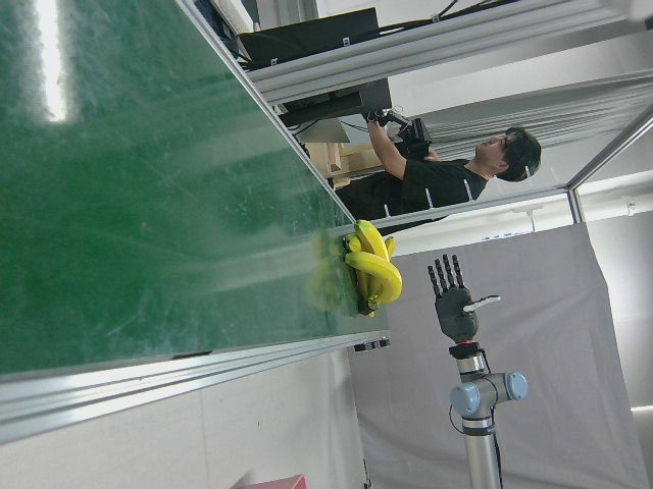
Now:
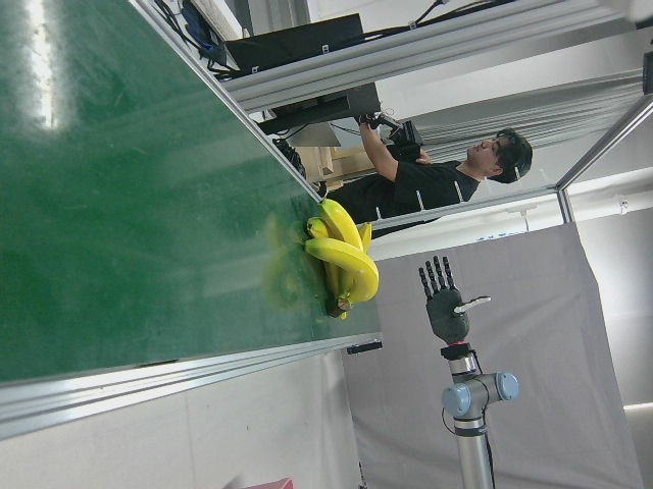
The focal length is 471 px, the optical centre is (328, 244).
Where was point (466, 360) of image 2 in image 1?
[475, 359]
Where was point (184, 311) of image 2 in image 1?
[213, 303]
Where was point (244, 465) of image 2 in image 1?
[254, 460]
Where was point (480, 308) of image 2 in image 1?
[488, 307]
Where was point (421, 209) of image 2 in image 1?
[430, 207]
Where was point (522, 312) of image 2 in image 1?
[531, 312]
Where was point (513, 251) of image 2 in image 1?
[522, 250]
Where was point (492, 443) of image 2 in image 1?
[499, 443]
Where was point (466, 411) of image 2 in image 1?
[475, 410]
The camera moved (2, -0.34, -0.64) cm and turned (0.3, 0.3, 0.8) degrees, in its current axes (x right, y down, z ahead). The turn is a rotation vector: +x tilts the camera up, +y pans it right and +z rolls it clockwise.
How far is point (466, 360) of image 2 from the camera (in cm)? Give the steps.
In image 1: (475, 359)
Lens distortion: small
Corrected for the turn = (475, 359) rotated by (-0.3, -0.3, -0.8) degrees = (474, 359)
Shift in x = 474 − 466 = 8 px, too small to triangulate
Depth ≈ 127.4 cm
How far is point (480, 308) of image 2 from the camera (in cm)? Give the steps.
In image 1: (488, 307)
Lens distortion: small
Corrected for the turn = (488, 307) rotated by (-0.3, -0.3, -0.8) degrees = (486, 307)
Shift in x = 486 − 480 = 6 px, too small to triangulate
Depth ≈ 163.9 cm
